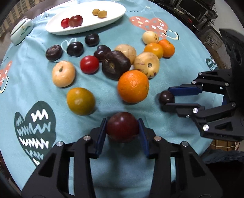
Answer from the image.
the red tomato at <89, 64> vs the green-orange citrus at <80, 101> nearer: The green-orange citrus
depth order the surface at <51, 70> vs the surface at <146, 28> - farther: The surface at <146, 28>
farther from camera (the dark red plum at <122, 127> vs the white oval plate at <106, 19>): The white oval plate
